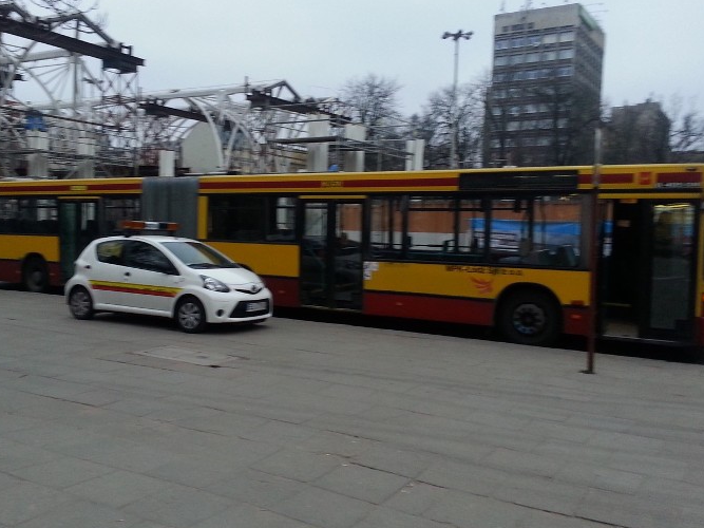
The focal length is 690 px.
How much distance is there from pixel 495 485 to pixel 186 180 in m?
12.1

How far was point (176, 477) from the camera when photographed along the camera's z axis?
5.15 m

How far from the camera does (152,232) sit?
1398 cm

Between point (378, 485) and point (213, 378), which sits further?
point (213, 378)

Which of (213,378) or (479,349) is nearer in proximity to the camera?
(213,378)

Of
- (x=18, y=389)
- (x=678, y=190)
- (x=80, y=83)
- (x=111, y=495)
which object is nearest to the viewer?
(x=111, y=495)

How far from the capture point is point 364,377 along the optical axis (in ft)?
28.9

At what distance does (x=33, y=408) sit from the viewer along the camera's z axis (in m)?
6.89

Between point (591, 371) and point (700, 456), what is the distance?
3.47 metres

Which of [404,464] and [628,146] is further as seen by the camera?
[628,146]

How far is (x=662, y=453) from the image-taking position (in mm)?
6244

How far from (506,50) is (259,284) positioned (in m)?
37.9

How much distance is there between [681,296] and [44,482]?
365 inches

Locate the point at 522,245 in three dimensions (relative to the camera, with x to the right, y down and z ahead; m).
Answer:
(2.90, -0.31, 11.83)

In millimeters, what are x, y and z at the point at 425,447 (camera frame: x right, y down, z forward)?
(650, 1617, 6113)

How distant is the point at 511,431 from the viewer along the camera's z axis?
6707mm

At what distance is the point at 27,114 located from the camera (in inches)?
1126

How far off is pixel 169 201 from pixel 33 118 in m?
19.7

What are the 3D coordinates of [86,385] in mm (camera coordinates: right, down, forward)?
(-3088, 1416, 7869)

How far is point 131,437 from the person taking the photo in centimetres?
606

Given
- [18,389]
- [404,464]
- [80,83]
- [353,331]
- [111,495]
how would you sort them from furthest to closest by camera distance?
[80,83] → [353,331] → [18,389] → [404,464] → [111,495]

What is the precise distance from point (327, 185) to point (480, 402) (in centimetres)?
715

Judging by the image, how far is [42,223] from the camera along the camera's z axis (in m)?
17.7
